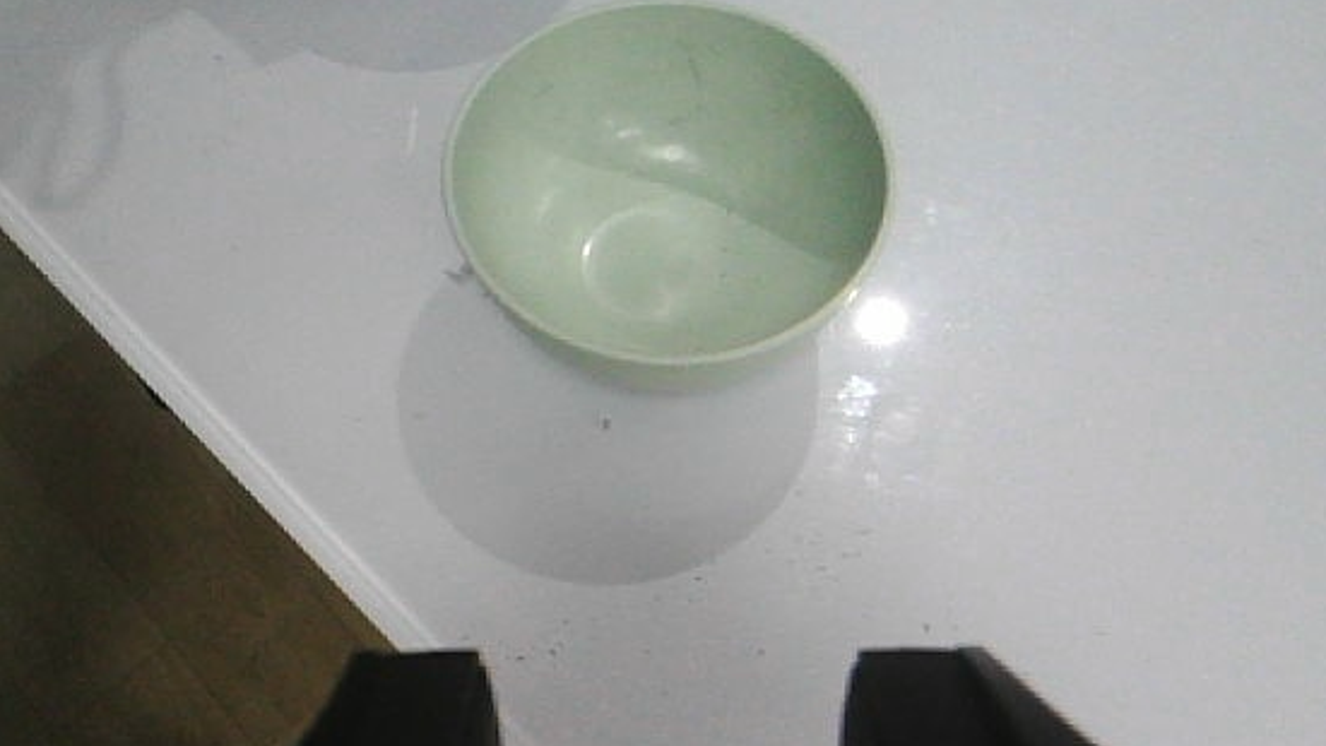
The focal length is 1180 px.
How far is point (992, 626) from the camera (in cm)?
35.8
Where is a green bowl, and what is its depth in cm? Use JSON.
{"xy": [667, 181], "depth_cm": 42.2}
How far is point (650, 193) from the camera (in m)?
0.421
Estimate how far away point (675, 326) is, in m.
0.399
